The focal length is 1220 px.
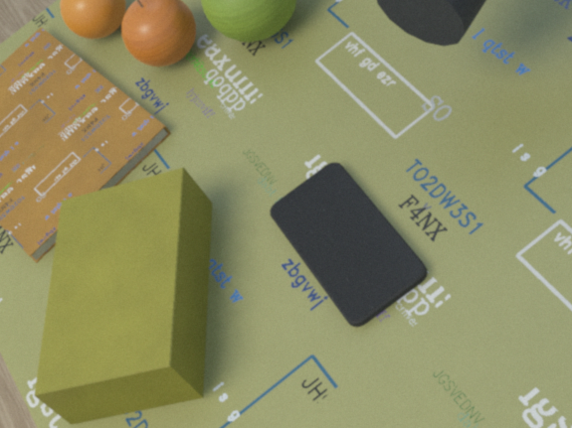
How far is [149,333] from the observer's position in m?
0.87

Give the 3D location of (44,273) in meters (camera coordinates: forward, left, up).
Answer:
(1.025, 0.204, -0.050)

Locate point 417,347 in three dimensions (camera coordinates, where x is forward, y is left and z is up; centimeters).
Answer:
(83.8, -9.0, -9.2)

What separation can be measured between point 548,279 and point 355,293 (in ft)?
0.45

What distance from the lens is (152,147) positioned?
1.05 metres

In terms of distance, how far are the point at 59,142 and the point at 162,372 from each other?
1.045 ft

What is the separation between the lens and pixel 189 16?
1.08m

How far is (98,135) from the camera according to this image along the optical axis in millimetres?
1077

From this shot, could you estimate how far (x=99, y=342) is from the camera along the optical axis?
0.89 meters

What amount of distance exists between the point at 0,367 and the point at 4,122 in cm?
80.2

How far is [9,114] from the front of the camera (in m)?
1.15

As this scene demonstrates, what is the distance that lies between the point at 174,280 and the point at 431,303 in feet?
0.61

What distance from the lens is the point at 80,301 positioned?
0.92 metres

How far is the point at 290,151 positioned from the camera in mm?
988

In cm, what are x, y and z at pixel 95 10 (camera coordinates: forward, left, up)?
(112.8, 17.8, 19.0)

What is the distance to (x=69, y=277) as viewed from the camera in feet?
3.07
